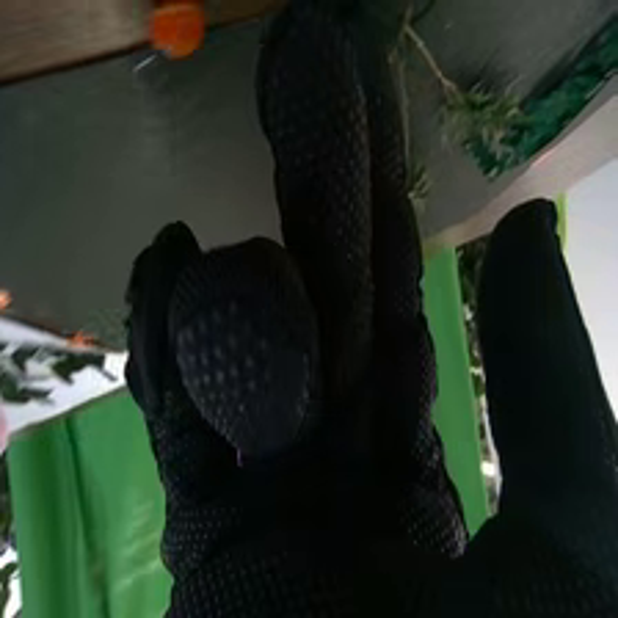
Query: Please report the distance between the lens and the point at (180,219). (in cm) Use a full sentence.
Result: The range from the camera to the point at (180,219) is 15.6 cm.
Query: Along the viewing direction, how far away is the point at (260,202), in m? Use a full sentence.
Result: The depth of the point at (260,202) is 0.173 m.
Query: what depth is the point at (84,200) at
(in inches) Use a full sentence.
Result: In this image, the depth of the point at (84,200) is roughly 4.8 in.
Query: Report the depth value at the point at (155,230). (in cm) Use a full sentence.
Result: The camera sees the point at (155,230) at a depth of 15.6 cm.
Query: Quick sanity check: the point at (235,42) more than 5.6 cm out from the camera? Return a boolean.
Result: true
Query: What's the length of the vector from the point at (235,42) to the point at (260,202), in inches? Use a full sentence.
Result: The straight-line distance between the point at (235,42) and the point at (260,202) is 3.1 in.
